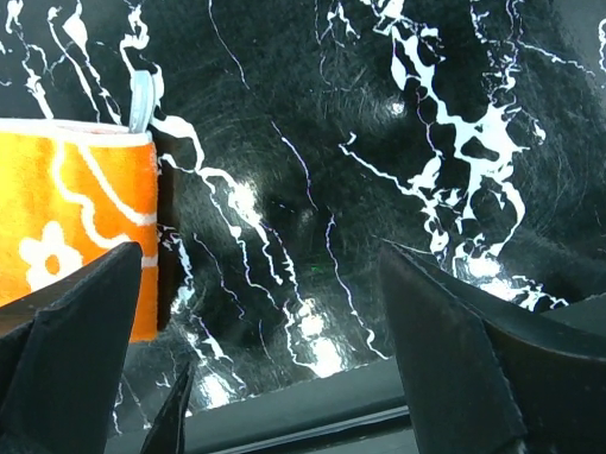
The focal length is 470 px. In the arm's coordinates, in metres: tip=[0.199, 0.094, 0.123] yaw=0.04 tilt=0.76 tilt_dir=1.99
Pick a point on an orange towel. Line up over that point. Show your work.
Orange towel: pixel (1, 207)
Spot straight below the gripper: (329, 195)
Offset right in the picture: about -0.212 m
Offset up in the picture: about -0.015 m
Picture right, in the arm's axes = (cos(yaw), sin(yaw)) = (cos(0.04), sin(0.04)) = (0.999, 0.040)
Picture up, in the arm's axes = (-sin(yaw), cos(yaw)) = (-0.040, 0.999)
Move = offset right * picture right + offset up * picture up = -0.212 * (0.999, 0.040) + (-0.015) * (-0.040, 0.999) = (-0.211, -0.023) m
Goal = tip + move = (0.199, 0.094) + (-0.211, -0.023) = (-0.012, 0.071) m
Distance to move = sqrt((-0.211)^2 + (-0.023)^2) = 0.212 m
Lined up before the move (within 0.02 m)? 0.212 >= 0.02, so no
